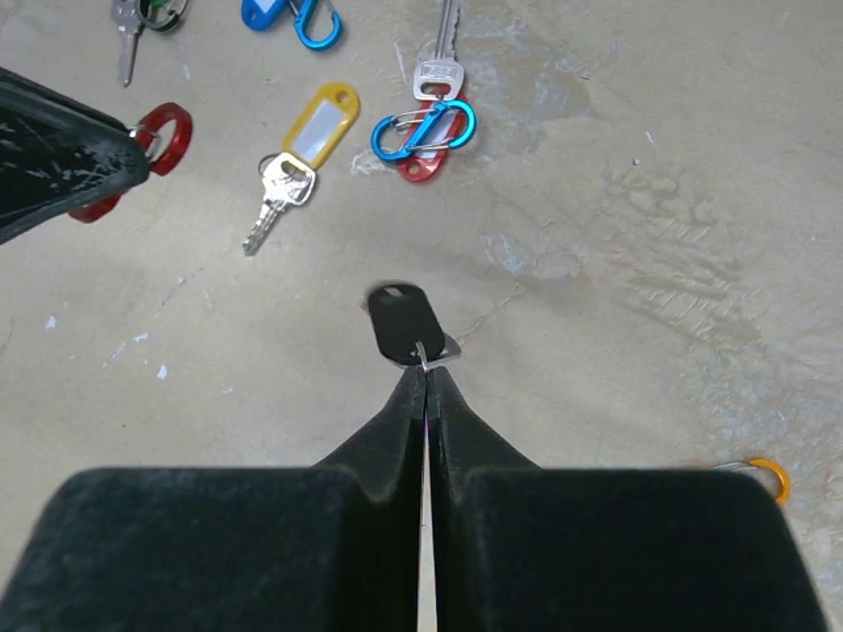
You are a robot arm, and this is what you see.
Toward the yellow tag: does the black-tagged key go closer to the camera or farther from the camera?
Farther.

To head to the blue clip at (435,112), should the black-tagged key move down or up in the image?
Up.

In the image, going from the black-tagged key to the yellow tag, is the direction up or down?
Up.

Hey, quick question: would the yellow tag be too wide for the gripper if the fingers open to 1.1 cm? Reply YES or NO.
YES.

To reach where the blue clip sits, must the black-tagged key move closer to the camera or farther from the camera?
Farther.

